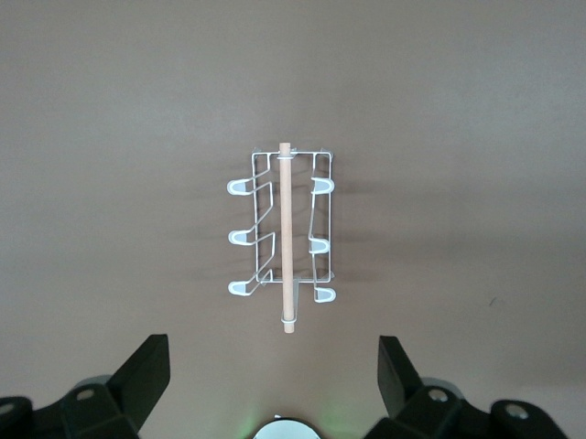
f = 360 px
Please report the up or down distance, in the wrist camera image, between the gripper's pointing line and the cup holder at [283, 229]. Reply in plain English.
You need 3.0 cm up.
how far till the fingertips are even with the cup holder at [283, 229]
Reply in plain English.
About 28.4 cm, forward only.
